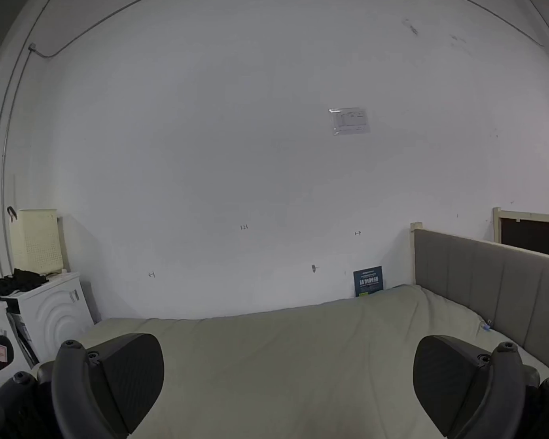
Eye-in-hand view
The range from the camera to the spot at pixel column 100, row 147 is 1.221 m.
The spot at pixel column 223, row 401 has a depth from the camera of 0.508 m.
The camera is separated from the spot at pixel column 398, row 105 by 1.124 m.
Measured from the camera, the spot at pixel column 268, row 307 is 1.216 m away.
